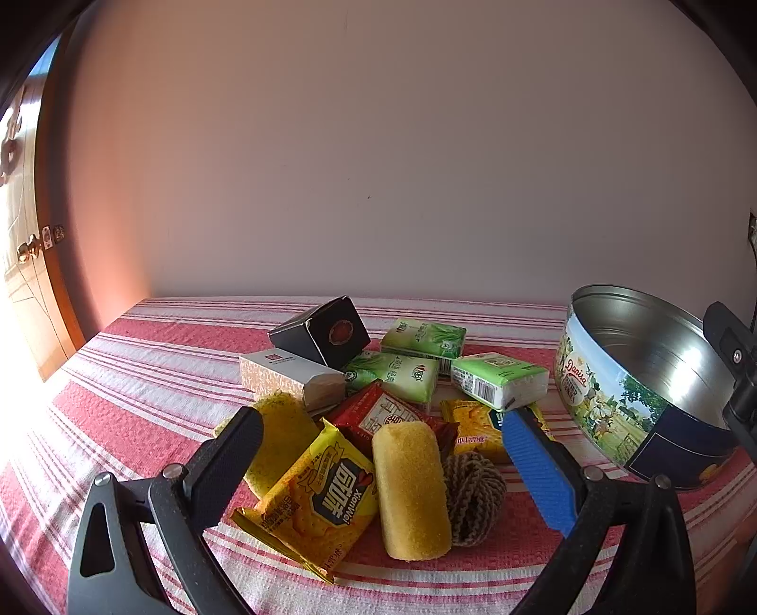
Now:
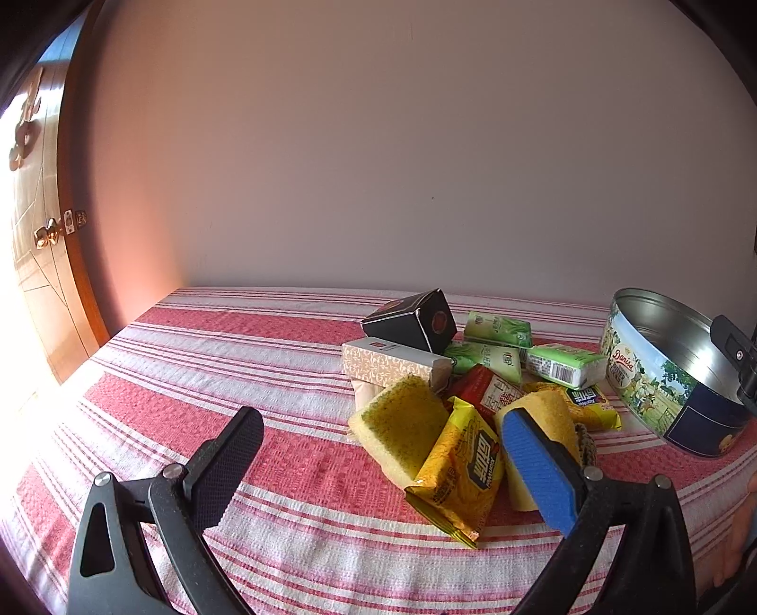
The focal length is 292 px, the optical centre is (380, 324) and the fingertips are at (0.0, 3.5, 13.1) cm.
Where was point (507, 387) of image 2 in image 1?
[398, 409]
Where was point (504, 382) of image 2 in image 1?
[395, 402]
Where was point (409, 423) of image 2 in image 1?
[269, 442]
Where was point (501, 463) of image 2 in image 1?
[373, 497]
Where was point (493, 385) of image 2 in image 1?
[379, 405]
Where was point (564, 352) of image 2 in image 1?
[492, 365]
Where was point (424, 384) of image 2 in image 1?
[294, 402]
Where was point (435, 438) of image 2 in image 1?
[294, 460]
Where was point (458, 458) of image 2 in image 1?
[300, 487]
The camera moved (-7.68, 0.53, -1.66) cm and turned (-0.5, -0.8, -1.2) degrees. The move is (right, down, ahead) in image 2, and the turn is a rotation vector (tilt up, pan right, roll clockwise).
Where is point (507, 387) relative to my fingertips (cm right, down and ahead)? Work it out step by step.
Match in image 1: (398, 409)
Lens distortion: too large to triangulate
Depth by eye ≈ 19.0 cm
Right of the camera ≈ 9.0 cm
Down from the camera ≈ 4.5 cm
Offset = (right, down, depth) − fingertips = (9.0, 4.5, 19.0) − (0.0, 3.5, 13.1) = (9.0, 1.0, 5.9) cm
Would closing now pinch that exact spot? no
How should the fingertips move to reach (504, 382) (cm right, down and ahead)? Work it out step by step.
Match in image 1: (395, 402)
Lens distortion: too large to triangulate
Depth by eye ≈ 19.4 cm
Right of the camera ≈ 8.9 cm
Down from the camera ≈ 4.1 cm
Offset = (right, down, depth) − fingertips = (8.9, 4.1, 19.4) − (0.0, 3.5, 13.1) = (8.9, 0.6, 6.3) cm
Would closing now pinch that exact spot? no
